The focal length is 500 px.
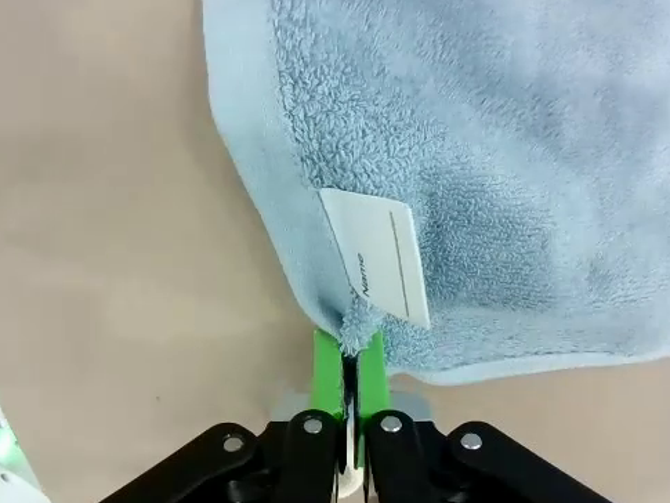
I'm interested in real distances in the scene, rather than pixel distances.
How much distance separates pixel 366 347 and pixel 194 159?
74 mm

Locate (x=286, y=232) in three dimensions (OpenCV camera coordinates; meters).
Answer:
(-0.014, -0.005, 0.142)

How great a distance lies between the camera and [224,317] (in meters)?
0.16

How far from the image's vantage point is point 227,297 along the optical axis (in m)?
0.16

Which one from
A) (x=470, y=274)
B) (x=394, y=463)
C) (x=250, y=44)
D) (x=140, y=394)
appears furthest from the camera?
(x=140, y=394)

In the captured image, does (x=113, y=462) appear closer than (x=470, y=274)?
No

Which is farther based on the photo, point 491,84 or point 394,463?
point 491,84

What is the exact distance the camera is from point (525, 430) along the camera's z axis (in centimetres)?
18.9

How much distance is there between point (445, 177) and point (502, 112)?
25 mm

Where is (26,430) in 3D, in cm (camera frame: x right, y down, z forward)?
(-14.0, 8.2, 18.8)

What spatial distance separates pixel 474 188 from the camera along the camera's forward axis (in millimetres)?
138

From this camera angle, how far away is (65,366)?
0.566 ft

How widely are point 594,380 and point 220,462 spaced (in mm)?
153

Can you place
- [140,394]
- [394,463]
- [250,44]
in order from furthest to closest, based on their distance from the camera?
[140,394] → [250,44] → [394,463]

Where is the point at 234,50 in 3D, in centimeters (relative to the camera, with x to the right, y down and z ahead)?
(-2.7, -5.4, 12.5)

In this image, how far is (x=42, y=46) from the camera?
0.13 meters

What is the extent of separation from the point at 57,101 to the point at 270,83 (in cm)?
6.8

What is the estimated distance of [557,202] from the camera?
0.14 m

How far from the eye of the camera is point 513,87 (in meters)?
0.13

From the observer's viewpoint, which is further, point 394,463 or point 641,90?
point 641,90

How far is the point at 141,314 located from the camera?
163 millimetres

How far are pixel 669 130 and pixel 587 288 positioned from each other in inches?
2.33

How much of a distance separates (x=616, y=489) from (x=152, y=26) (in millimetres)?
288
